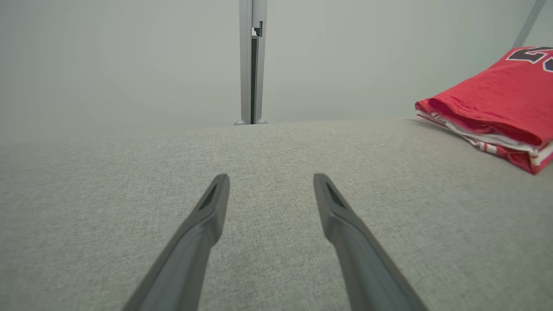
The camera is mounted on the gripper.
Which is more close to camera, the grey metal post or the point at (313, 111)? Use a full sentence.

Comparing how far the grey metal post and the point at (313, 111) are from the camera, the nearer is the grey metal post.

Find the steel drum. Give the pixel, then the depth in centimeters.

I can't spot any steel drum.

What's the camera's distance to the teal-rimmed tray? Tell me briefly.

I don't see any teal-rimmed tray in this image.

Point to the garment, then give the depth in centimeters.

(492, 103), 33.0 cm

depth from camera for the point at (421, 81)
Use a full sentence.

The distance from the camera to the point at (421, 81) is 76.6 cm.

